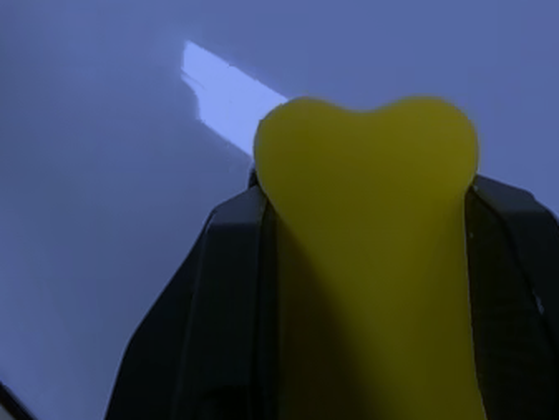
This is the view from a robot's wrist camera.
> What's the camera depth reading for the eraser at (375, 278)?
3.5 inches.
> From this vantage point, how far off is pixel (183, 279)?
3.0 inches.
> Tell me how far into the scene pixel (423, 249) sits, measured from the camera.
3.6 inches.
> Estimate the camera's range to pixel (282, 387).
3.5 inches.
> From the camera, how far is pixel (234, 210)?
3.4 inches.
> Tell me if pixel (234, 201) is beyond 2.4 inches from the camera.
Yes.
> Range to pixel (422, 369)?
3.5 inches.
